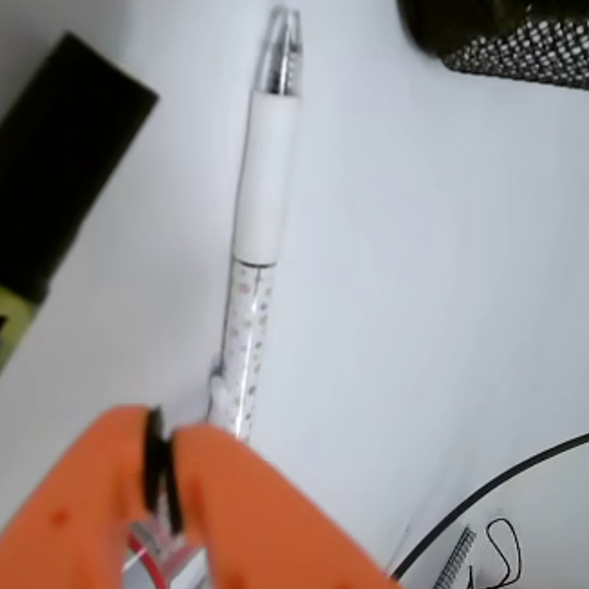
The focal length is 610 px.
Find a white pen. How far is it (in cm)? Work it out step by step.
Pixel: (273, 109)
Edge pixels: (235, 220), (284, 226)
Size in pixels = sqrt((284 - 235)**2 + (226 - 220)**2) = 49 px
Actual size ~ 1.1 cm
Depth = focal length * actual size / size in pixels = 610 * 1.1 / 49 = 13.7 cm
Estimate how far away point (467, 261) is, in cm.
30.9
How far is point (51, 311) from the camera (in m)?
0.109
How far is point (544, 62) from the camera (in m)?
0.158
